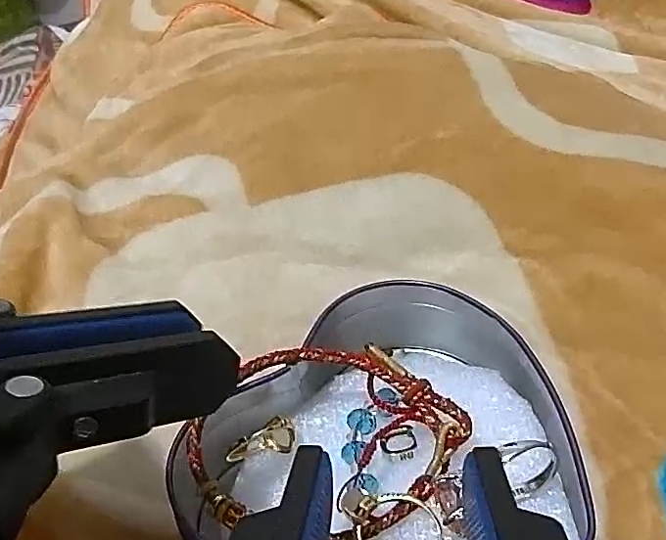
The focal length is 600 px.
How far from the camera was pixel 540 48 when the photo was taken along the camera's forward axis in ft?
1.474

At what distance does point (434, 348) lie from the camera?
0.165m

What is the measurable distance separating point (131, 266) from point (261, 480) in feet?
0.437

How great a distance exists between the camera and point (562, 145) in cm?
23.8

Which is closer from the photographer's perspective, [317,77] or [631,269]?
[631,269]

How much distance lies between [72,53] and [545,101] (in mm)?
474

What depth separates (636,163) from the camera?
0.230m

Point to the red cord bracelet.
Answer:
(414, 389)

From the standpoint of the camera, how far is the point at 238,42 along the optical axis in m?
0.443

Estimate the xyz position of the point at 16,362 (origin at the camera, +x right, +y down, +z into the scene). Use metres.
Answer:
(-0.059, 0.016, 0.101)

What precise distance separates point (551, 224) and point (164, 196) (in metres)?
0.168

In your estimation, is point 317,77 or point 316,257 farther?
point 317,77

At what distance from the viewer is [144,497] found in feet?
0.538

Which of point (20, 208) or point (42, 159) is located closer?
point (20, 208)

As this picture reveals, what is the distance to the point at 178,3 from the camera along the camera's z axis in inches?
20.25

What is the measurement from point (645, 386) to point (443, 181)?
11.2cm

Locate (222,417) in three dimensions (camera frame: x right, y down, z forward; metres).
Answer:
(-0.028, 0.037, 0.149)

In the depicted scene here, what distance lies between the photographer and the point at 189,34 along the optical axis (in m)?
0.473

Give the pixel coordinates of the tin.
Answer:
[536, 377]
